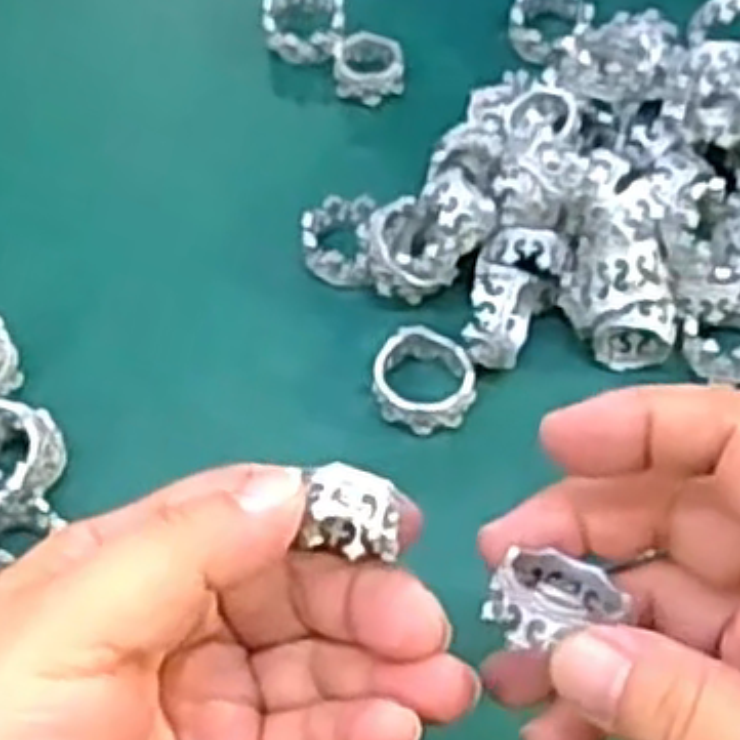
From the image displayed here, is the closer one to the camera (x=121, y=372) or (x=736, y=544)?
(x=736, y=544)

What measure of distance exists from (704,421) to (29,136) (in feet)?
0.896

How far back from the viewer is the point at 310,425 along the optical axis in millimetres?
368

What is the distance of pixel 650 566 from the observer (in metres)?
0.268

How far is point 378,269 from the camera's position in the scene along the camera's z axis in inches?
14.82

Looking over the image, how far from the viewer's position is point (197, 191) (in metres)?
0.421

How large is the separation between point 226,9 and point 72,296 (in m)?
0.131

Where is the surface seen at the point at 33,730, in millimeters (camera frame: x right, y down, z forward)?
(-58, 62, 222)

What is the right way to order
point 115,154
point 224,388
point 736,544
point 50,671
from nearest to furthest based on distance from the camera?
point 50,671
point 736,544
point 224,388
point 115,154

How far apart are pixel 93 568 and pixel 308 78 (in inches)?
9.84

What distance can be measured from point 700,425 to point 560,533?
0.042 metres

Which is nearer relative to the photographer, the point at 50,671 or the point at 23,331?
the point at 50,671

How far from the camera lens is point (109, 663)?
0.231 metres

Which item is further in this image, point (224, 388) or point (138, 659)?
point (224, 388)

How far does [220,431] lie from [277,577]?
10.2 centimetres

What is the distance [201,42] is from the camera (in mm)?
459

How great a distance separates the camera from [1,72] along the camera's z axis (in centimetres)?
45.2

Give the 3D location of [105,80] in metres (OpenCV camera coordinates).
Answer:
(-0.088, -0.096, 0.451)

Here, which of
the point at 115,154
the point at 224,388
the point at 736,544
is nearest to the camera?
the point at 736,544

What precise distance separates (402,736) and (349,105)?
0.819ft

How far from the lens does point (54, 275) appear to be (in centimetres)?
40.2

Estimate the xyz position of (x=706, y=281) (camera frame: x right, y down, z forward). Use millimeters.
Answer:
(92, -24, 368)

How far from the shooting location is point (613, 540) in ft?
0.864
